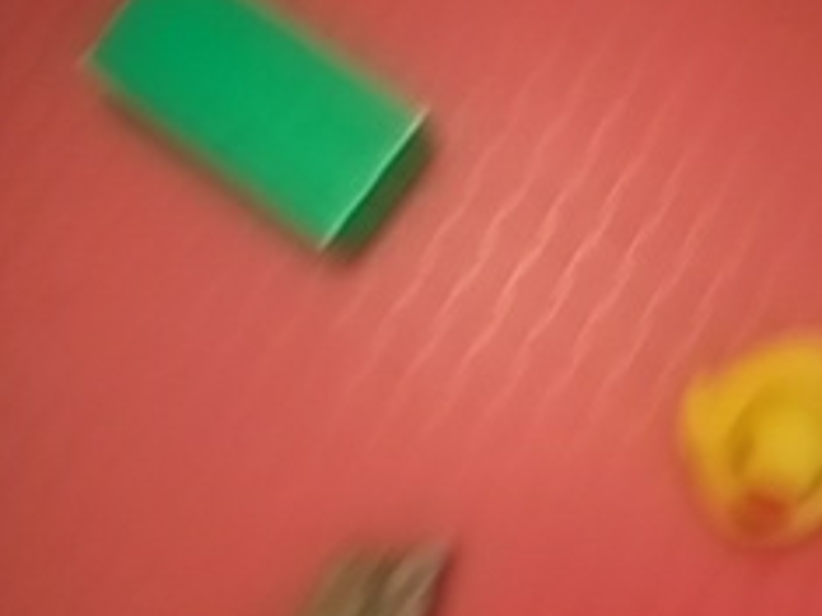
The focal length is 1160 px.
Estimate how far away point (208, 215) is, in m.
0.22
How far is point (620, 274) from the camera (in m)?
0.22
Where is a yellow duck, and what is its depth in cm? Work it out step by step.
Pixel: (781, 446)
Edges: (744, 357), (821, 526)
Size in pixels = √((821 - 744)² + (526 - 357)²) = 186 px
Physical size ≈ 3.2 cm
Distance = focal length × physical size / size in pixels = 1160 × 3.2 / 186 = 20.0 cm
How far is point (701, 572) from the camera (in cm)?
21.0
